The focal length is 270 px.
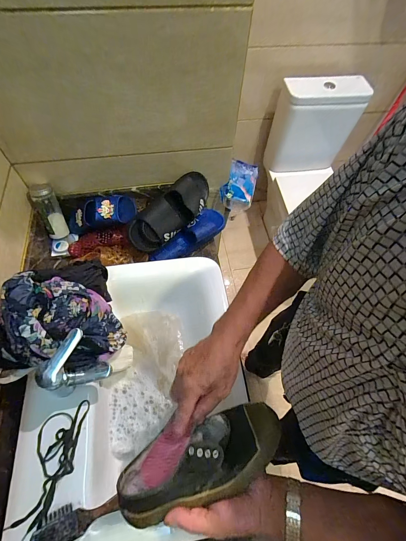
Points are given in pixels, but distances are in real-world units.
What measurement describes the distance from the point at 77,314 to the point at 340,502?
49.4 cm

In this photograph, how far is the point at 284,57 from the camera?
3.821ft

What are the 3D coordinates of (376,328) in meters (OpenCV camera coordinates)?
(0.162, 0.054, 0.252)

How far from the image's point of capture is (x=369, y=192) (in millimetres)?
272

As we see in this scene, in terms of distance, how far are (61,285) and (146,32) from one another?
1.741 ft

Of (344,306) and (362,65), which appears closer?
(344,306)

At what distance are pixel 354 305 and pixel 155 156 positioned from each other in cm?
67.2

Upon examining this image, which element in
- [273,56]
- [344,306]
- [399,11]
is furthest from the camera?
[399,11]

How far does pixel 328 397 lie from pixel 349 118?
1.442m

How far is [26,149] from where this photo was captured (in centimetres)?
68.3

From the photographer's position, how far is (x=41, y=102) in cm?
60.9

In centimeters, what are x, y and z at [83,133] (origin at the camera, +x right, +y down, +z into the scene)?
(-30.4, -34.7, 68.6)

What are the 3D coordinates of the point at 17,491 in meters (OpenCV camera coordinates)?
(-0.332, 0.395, 0.483)

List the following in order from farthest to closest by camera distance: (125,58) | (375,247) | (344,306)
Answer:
1. (125,58)
2. (344,306)
3. (375,247)

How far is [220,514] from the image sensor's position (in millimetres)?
348

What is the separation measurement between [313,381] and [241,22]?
2.354 ft

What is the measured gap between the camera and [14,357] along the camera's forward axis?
1.616 ft

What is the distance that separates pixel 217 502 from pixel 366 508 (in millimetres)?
185

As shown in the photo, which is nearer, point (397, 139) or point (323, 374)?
point (397, 139)

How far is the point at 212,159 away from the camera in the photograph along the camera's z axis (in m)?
0.821

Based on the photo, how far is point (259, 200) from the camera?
181.8cm

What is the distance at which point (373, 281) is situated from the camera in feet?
0.839

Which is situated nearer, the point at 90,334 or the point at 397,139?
the point at 397,139
